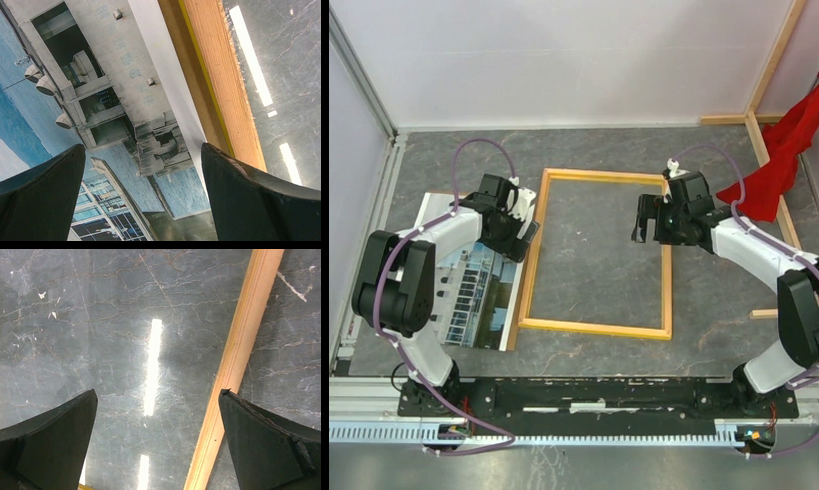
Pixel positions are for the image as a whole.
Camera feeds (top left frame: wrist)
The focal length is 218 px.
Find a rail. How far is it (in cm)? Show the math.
Position in the image: (225, 76)
Opposite edges: (213, 89), (243, 80)
Size in pixels = √((243 - 213)² + (89 - 80)²) = 31 px
True size ≈ 1.9 cm
Depth = focal length · true size / size in pixels = 218 · 1.9 / 31 = 13.4 cm
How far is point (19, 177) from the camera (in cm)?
9.0
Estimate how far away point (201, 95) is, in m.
0.14
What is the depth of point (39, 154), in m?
0.16
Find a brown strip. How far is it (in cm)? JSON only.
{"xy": [190, 61], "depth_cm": 12.8}
